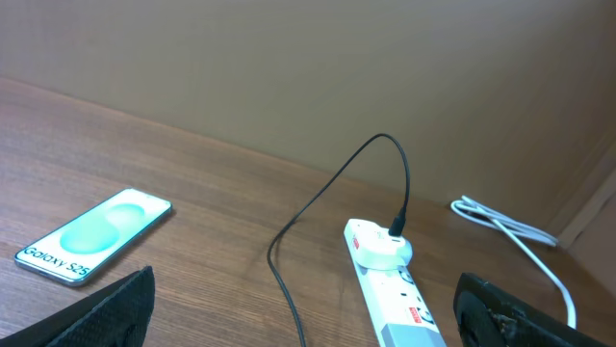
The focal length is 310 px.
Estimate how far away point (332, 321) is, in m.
0.319
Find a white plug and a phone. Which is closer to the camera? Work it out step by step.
White plug: pixel (381, 252), depth ≈ 36.1 cm
Phone: pixel (69, 254), depth ≈ 29.1 cm
Compare the depths: 29.1 < 36.1
Answer: phone
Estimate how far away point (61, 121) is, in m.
0.525
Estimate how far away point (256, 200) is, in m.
0.481
